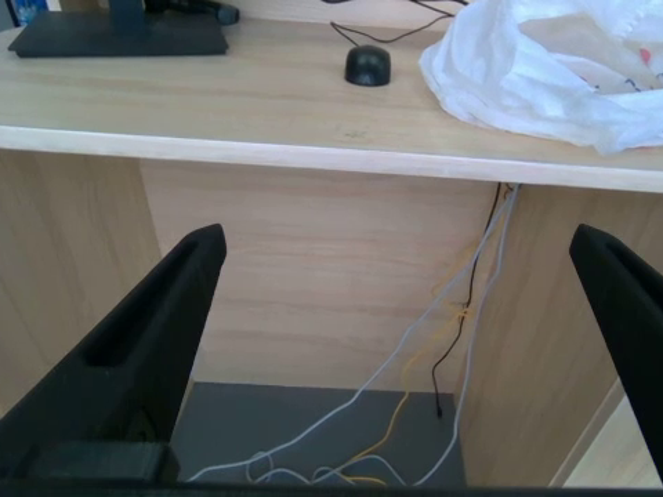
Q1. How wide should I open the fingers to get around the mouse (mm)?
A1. About 49 millimetres.

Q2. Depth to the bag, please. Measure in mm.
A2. About 509 millimetres.

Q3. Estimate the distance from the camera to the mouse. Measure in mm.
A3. About 489 millimetres.

